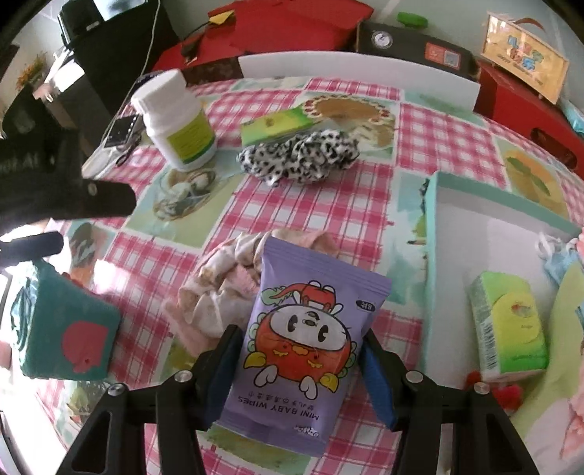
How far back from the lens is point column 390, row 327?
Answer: 12.9 cm
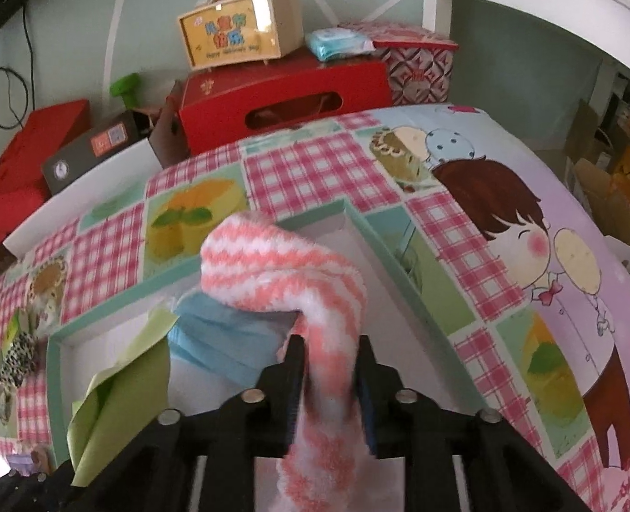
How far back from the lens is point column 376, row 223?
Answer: 22.5 cm
